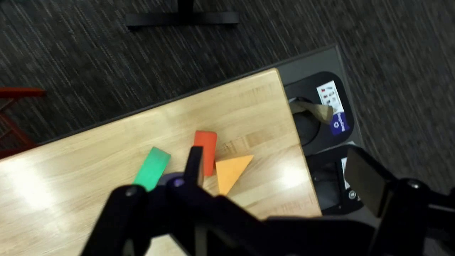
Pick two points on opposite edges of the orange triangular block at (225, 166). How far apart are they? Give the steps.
Physical size ≈ 4.9 cm
Opposite edges: (218, 161), (239, 176)
Apparent size = √((239 − 218)² + (176 − 161)²) = 26 px
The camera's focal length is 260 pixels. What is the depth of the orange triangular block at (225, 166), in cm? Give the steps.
Depth = focal length × physical size / apparent size = 260 × 4.9 / 26 = 49.0 cm
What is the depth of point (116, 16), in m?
1.354
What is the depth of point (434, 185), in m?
1.786
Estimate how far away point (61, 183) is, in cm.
46.0
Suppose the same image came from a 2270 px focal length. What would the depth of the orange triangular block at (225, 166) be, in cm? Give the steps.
Depth = focal length × physical size / apparent size = 2270 × 4.9 / 26 = 427.8 cm
